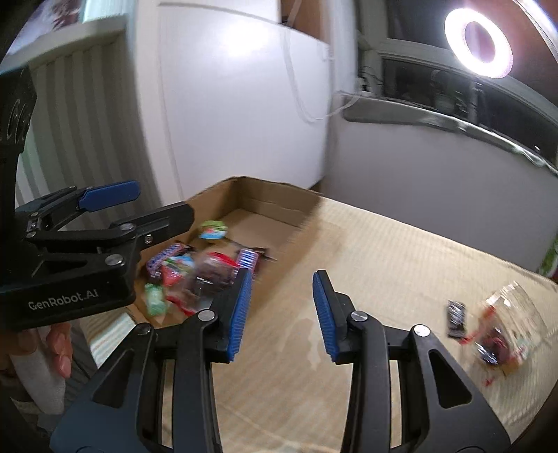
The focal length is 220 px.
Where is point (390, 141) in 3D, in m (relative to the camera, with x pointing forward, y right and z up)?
(0.607, 0.363, 0.260)

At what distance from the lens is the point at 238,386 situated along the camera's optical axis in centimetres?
13.4

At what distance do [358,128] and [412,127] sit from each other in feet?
0.62

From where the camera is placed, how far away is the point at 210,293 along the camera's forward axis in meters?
0.20

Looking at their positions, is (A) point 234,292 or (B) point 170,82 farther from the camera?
(B) point 170,82

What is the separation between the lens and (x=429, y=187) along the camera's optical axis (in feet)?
1.95

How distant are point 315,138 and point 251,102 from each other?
31.7cm

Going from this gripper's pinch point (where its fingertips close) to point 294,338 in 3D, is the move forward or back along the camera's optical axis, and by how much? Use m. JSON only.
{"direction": "forward", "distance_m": 0.045}

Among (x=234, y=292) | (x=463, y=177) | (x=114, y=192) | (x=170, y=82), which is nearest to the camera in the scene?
(x=234, y=292)

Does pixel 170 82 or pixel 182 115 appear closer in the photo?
pixel 170 82

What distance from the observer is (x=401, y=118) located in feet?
1.79

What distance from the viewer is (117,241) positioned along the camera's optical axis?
0.08 m

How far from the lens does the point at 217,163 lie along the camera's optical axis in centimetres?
36.7

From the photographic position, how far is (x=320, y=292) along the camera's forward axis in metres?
0.10

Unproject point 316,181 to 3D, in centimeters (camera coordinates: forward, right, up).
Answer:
(75.9, 12.9, 14.2)

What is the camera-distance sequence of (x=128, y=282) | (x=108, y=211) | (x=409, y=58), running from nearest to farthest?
(x=128, y=282) < (x=108, y=211) < (x=409, y=58)

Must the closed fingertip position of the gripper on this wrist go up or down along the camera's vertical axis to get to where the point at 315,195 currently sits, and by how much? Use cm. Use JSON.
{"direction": "up", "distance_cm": 6.9}

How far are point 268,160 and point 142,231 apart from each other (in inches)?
16.67

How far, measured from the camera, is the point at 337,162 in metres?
0.76

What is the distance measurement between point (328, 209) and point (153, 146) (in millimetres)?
290

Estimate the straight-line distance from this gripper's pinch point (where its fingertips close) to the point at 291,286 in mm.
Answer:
105

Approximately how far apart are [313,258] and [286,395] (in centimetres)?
16.6

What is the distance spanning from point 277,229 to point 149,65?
30.2 centimetres

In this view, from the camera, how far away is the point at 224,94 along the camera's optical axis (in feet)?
1.06

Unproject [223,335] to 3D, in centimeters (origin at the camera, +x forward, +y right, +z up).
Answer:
(6.8, -2.1, -4.2)

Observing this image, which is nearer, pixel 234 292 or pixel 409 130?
pixel 234 292

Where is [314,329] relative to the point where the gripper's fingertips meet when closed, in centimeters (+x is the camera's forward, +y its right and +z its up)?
(5.3, 3.1, -6.6)
